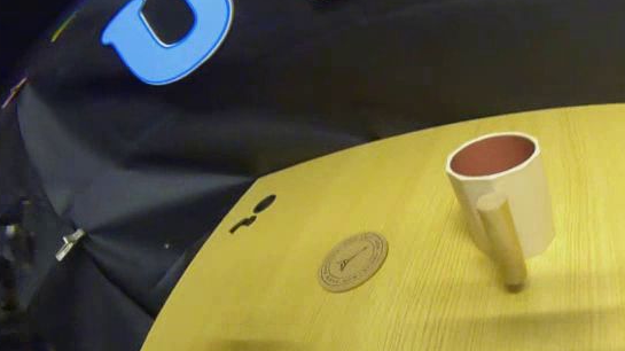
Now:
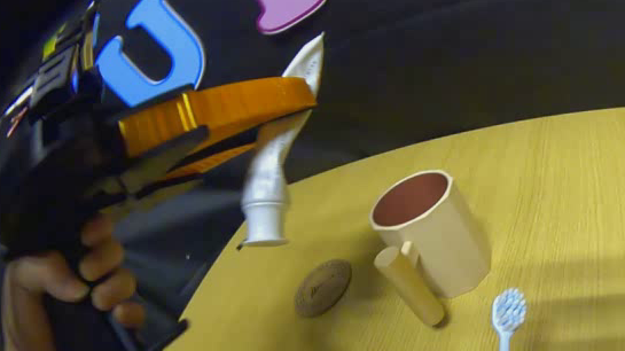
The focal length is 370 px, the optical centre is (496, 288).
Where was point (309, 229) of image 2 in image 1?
[322, 206]
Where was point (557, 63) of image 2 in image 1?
[592, 57]
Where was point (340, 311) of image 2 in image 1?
[379, 283]
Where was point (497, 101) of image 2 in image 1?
[528, 88]
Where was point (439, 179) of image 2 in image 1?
[521, 139]
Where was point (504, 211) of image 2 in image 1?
[553, 185]
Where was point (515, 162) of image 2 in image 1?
[550, 144]
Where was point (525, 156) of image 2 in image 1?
[560, 139]
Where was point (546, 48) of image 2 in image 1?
[584, 42]
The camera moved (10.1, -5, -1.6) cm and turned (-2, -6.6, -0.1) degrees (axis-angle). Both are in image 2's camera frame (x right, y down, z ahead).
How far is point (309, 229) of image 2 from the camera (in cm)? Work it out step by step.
In image 1: (322, 206)
Lens distortion: too large to triangulate
Depth by eye ≈ 54.2 cm
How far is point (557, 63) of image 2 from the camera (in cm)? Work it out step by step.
In image 1: (592, 57)
Lens distortion: too large to triangulate
Depth by eye ≈ 39.6 cm
